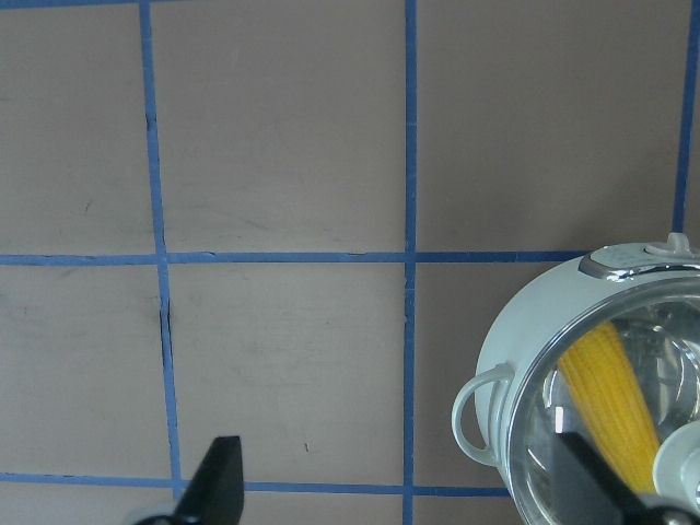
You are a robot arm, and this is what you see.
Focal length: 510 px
If the gripper were to line up with the corn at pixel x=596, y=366, would it shift left or right? Answer: right
If the gripper were to line up with the lid at pixel x=614, y=382, would it shift left or right? Answer: right
How far does the TCP still need to travel forward to reach the level of the corn? Answer: 21.6 cm
I want to know how far the lid at pixel x=614, y=382 is from the camera. Answer: 38.1 cm
